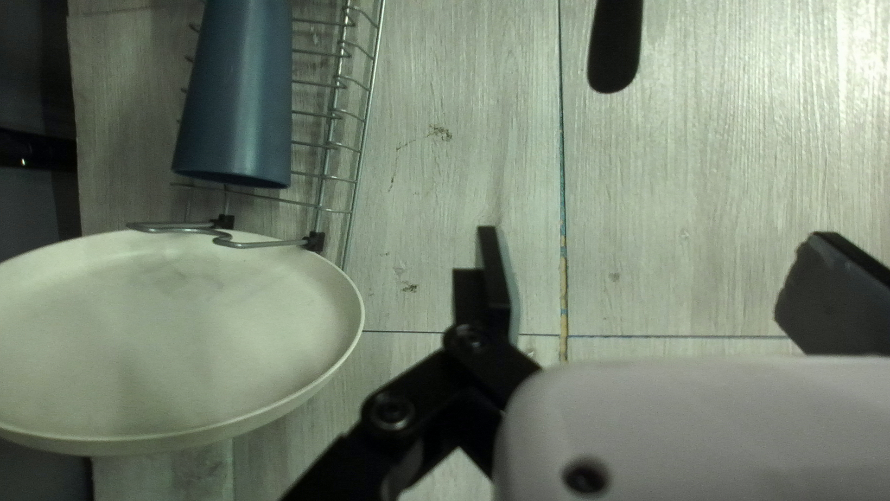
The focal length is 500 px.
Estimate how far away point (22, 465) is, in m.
0.47
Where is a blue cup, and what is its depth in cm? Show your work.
Location: (237, 102)
Edges: (188, 92), (291, 94)
Size in pixels = sqrt((291 - 188)^2 + (94 - 92)^2) = 103 px
Physical size: about 7.4 cm
Distance from the camera = focal length * physical size / size in pixels = 500 * 7.4 / 103 = 35.9 cm
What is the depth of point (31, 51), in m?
0.53
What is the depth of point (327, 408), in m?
0.46
